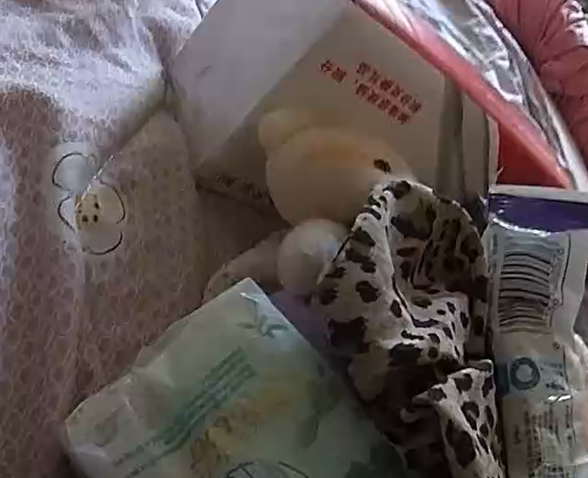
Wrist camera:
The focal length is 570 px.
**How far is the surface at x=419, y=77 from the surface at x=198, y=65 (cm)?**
It's about 8.2 cm.

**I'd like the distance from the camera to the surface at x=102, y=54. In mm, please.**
The depth is 181 mm.

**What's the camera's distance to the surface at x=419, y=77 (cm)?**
Close to 17.0 cm.

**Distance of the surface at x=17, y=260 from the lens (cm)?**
About 11.5 cm.

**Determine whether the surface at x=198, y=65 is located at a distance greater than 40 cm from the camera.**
No

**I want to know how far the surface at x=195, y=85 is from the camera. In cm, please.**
I'd say 19.9 cm.

